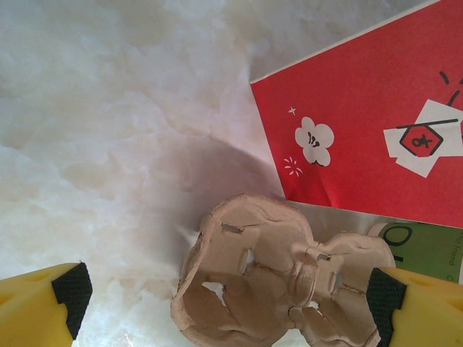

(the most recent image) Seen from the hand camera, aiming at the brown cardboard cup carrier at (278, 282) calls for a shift down.
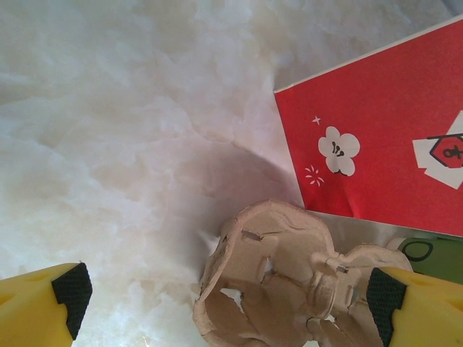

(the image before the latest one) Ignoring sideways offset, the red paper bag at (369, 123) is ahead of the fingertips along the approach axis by 8.7 centimeters.
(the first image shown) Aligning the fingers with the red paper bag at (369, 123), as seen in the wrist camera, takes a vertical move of 2.9 centimeters up.
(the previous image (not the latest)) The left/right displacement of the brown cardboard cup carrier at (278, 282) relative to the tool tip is 3.9 centimeters to the right.
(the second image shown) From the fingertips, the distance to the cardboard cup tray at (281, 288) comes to 14.9 centimeters.
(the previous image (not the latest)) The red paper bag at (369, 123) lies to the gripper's right.
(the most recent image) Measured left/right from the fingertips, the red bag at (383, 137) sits 9.1 centimeters to the right.
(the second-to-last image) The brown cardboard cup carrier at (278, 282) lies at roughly 22.3 centimeters from the camera.
